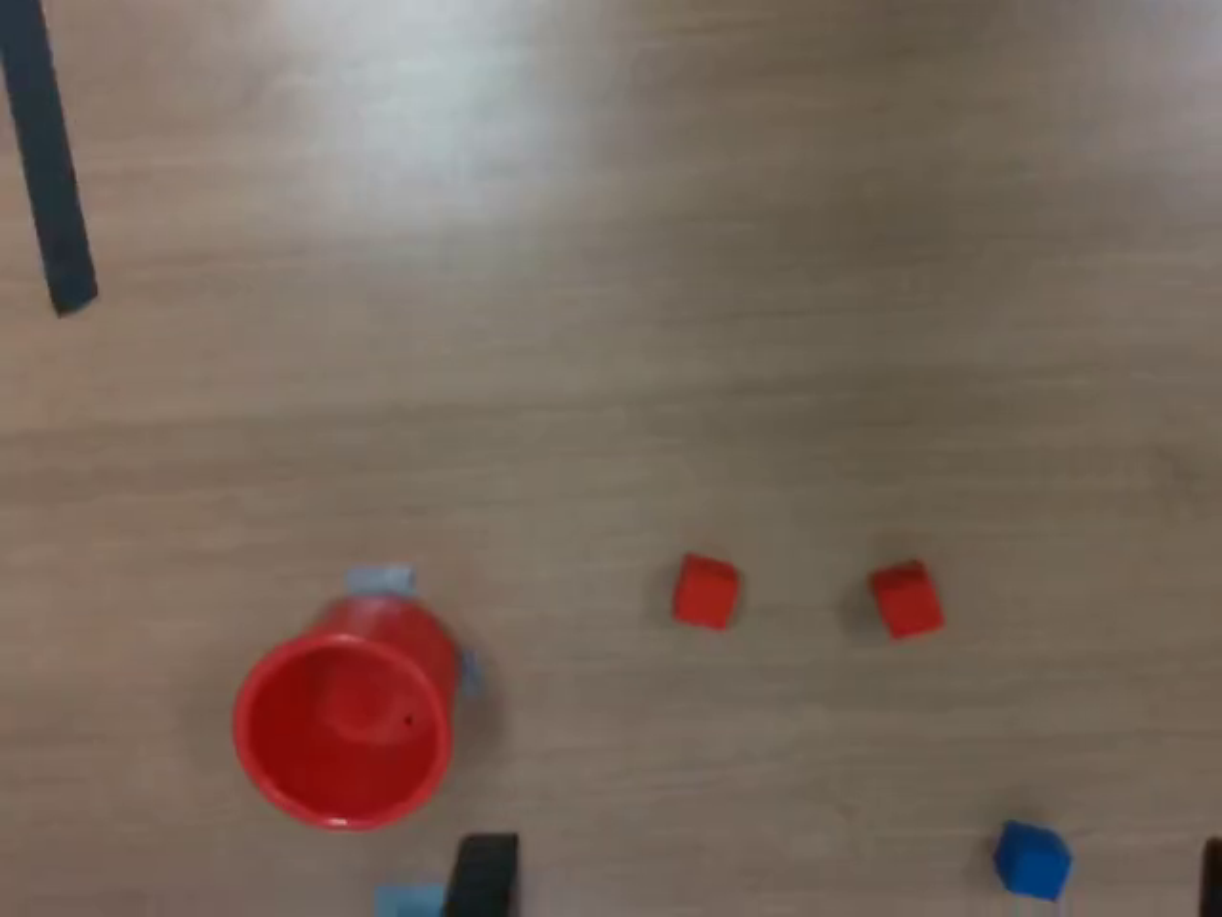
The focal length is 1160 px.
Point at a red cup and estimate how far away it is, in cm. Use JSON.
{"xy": [340, 715], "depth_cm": 58.3}
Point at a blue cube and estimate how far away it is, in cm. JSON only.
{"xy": [1033, 858], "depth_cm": 56.6}
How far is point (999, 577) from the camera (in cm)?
55.9
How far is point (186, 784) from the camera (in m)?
0.604
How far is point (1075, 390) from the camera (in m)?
0.536
